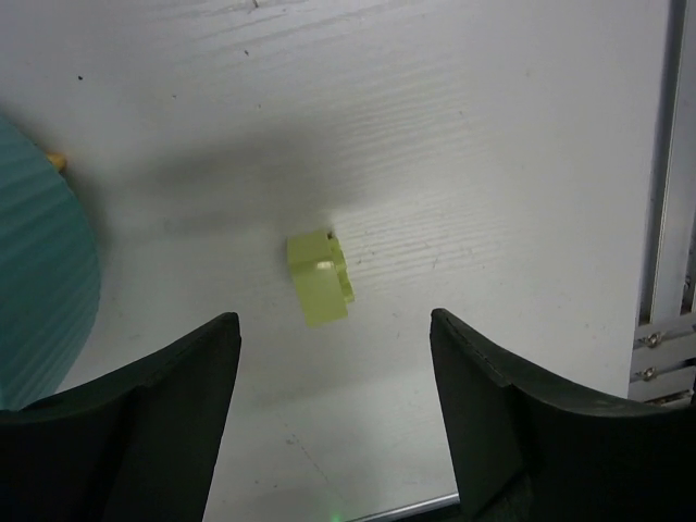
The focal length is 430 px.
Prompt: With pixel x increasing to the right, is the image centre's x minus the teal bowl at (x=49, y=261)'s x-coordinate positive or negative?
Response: positive

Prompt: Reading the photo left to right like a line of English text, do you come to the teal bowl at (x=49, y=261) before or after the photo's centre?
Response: before

